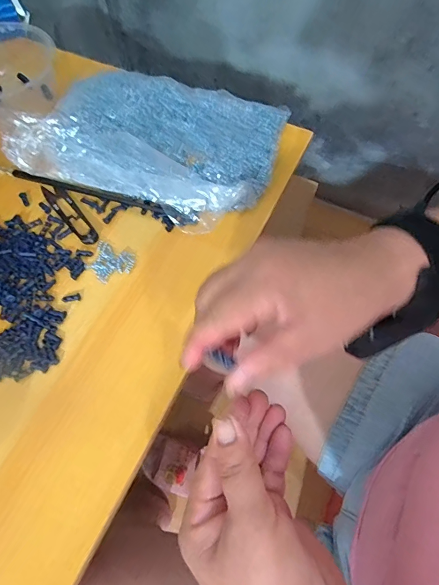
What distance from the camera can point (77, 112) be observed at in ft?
1.325

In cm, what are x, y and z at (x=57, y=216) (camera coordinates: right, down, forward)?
(-16.5, -7.8, 38.1)

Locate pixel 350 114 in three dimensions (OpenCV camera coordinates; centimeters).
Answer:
(26.0, -35.4, 73.1)

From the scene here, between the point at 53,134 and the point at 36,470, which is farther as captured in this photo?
the point at 53,134

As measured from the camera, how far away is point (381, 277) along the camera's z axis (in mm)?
204

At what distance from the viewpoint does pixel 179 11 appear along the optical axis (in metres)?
0.718

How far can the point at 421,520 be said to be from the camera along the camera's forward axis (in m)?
0.240

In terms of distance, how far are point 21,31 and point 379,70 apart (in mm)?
567

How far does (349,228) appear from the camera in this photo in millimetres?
919

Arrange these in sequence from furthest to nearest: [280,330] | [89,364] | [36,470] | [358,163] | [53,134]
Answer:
[358,163] > [53,134] > [89,364] > [36,470] > [280,330]

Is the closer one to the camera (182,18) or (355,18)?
(355,18)

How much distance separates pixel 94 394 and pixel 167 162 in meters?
0.241

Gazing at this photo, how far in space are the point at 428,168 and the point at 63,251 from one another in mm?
733

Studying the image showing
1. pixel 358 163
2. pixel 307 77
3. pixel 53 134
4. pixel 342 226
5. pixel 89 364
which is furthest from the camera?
pixel 342 226

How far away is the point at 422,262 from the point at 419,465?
159mm

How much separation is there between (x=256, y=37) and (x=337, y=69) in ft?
0.534

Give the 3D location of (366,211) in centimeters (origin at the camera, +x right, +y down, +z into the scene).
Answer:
(36.5, -20.3, 91.7)

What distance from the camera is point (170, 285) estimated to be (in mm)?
347

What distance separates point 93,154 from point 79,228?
0.077m

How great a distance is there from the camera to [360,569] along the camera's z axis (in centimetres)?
28.3

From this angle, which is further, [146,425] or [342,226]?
[342,226]

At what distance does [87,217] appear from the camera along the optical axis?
38.3cm

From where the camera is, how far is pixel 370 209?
0.906 metres
